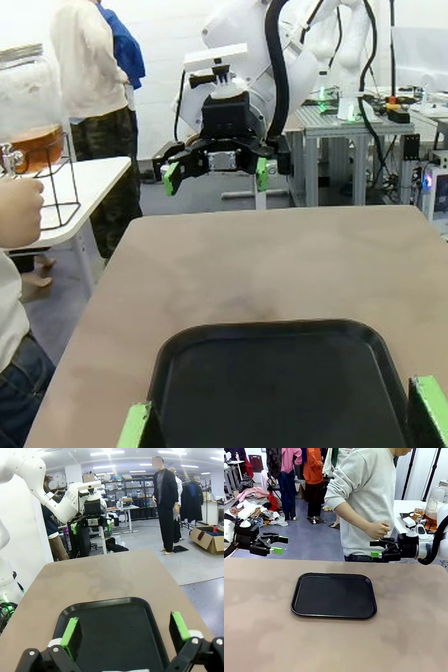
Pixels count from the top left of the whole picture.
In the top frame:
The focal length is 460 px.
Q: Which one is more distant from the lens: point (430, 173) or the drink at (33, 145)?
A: point (430, 173)
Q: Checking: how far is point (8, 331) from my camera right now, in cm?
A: 58.7 centimeters
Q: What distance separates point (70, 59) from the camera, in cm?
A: 205.8 centimeters
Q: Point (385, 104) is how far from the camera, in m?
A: 2.480 meters
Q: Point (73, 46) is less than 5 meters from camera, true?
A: yes
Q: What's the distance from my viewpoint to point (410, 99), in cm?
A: 257.1 centimeters
